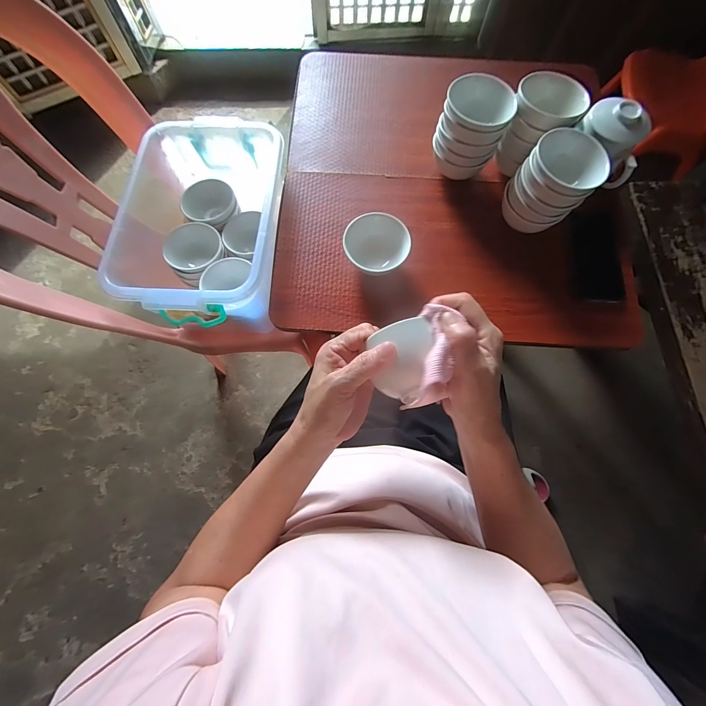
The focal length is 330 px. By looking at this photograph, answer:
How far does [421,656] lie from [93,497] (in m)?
1.035

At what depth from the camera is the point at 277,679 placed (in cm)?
17.7

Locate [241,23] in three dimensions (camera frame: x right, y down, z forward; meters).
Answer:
(-0.398, -1.175, 1.186)

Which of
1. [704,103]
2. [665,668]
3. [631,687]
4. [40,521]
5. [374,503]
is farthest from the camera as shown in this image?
[704,103]

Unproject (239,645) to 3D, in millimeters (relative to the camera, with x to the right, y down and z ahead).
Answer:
(-65, 166, 189)

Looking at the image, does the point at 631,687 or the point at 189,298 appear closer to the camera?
the point at 631,687

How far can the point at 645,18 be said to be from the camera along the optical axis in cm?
104.7

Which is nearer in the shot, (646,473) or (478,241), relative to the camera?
(478,241)

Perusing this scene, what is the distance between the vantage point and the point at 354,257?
19.39 inches

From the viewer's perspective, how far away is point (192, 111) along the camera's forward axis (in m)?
1.246

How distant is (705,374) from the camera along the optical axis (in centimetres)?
51.8

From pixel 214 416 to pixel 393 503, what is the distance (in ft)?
2.541

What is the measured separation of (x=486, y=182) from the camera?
1.903 feet

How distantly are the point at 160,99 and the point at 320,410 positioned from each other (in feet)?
5.094

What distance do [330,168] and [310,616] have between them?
0.612 m

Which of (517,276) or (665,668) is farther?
(665,668)

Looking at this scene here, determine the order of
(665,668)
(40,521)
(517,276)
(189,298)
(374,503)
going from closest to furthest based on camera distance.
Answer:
(374,503) < (189,298) < (517,276) < (665,668) < (40,521)

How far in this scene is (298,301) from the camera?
519 mm

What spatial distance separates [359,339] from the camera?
0.299 metres

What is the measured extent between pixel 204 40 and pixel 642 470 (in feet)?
6.367

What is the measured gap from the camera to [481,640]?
218 mm

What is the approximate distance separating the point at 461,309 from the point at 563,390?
3.032 ft

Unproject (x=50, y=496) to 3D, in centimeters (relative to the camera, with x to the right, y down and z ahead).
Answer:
(-80.3, 38.2, 88.3)
